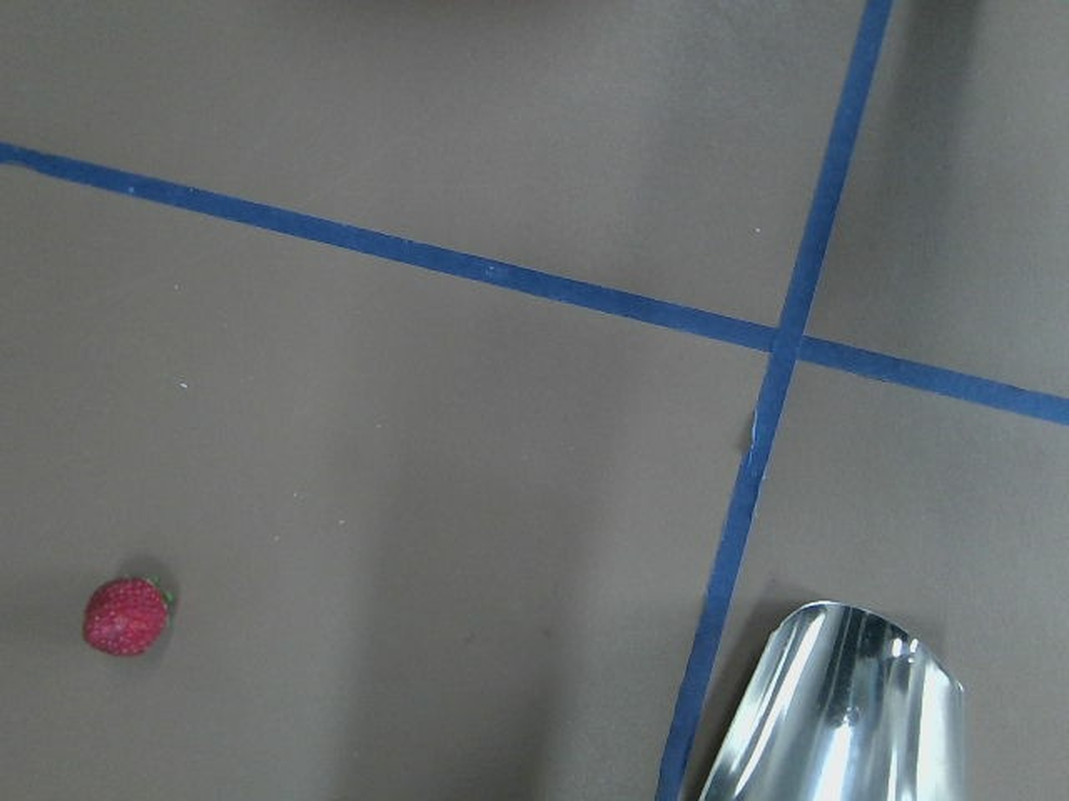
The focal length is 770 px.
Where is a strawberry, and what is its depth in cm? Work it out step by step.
Position in the image: (127, 609)
Edges: (127, 578), (127, 654)
Size in pixels = 654 − 578 = 76 px
Actual size ≈ 3.1 cm
Depth = focal length × actual size ÷ size in pixels = 770 × 3.1 ÷ 76 = 31.4 cm
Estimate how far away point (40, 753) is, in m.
0.337
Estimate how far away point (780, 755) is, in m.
0.287
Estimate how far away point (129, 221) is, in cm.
33.5
